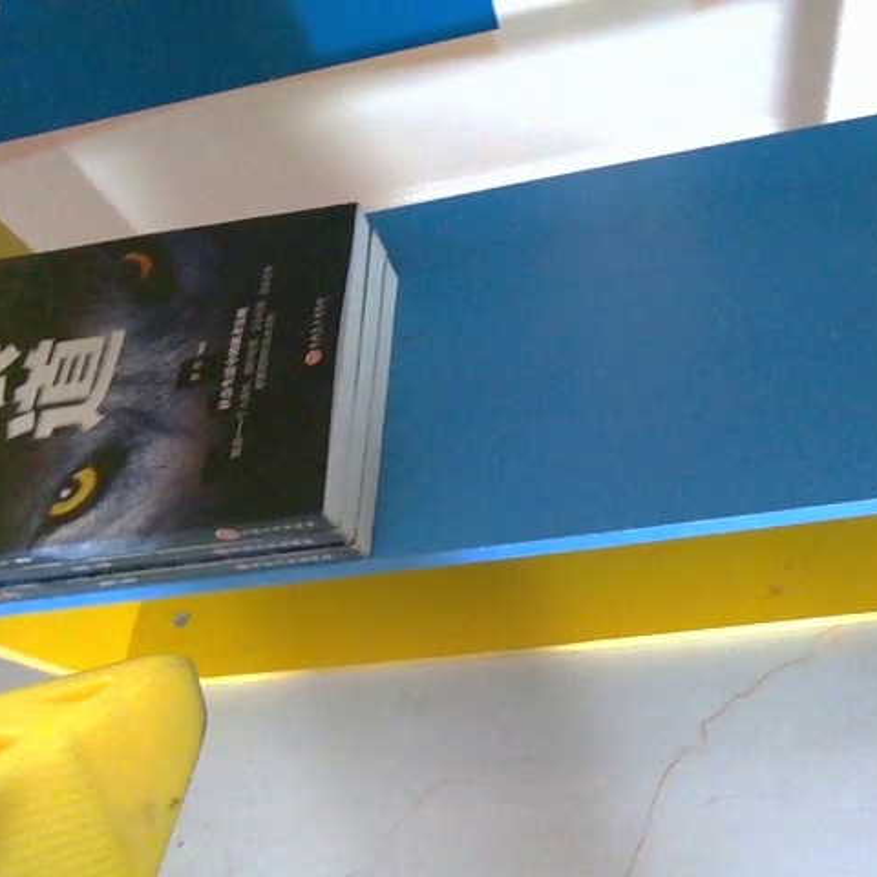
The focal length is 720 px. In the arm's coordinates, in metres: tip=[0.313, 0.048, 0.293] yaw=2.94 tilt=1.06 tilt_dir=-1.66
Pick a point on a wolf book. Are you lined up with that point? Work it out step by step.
Wolf book: pixel (167, 393)
Spot straight below the gripper: (669, 846)
Error right in the picture ~ -0.169 m
Error up in the picture ~ 0.140 m
Picture right, in the arm's axes = (cos(yaw), sin(yaw)) = (cos(2.94), sin(2.94)) = (-0.980, 0.200)
Picture up, in the arm's axes = (-sin(yaw), cos(yaw)) = (-0.200, -0.980)
Move = error right * picture right + error up * picture up = -0.169 * (-0.980, 0.200) + 0.140 * (-0.200, -0.980) = (0.138, -0.171) m
Goal = tip + move = (0.313, 0.048) + (0.138, -0.171) = (0.451, -0.123) m
Distance to move = sqrt(0.138**2 + (-0.171)**2) = 0.220 m
Lined up (within 0.02 m)? 0.220 >= 0.02, so no
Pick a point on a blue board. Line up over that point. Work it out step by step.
Blue board: pixel (697, 311)
Spot straight below the gripper: (669, 846)
Error right in the picture ~ 0.034 m
Error up in the picture ~ 0.180 m
Picture right, in the arm's axes = (cos(yaw), sin(yaw)) = (cos(2.94), sin(2.94)) = (-0.980, 0.200)
Picture up, in the arm's axes = (-sin(yaw), cos(yaw)) = (-0.200, -0.980)
Move = error right * picture right + error up * picture up = 0.034 * (-0.980, 0.200) + 0.180 * (-0.200, -0.980) = (-0.069, -0.170) m
Goal = tip + move = (0.313, 0.048) + (-0.069, -0.170) = (0.244, -0.122) m
Distance to move = sqrt((-0.069)**2 + (-0.170)**2) = 0.183 m
Lined up already (within 0.02 m)? 0.183 >= 0.02, so no
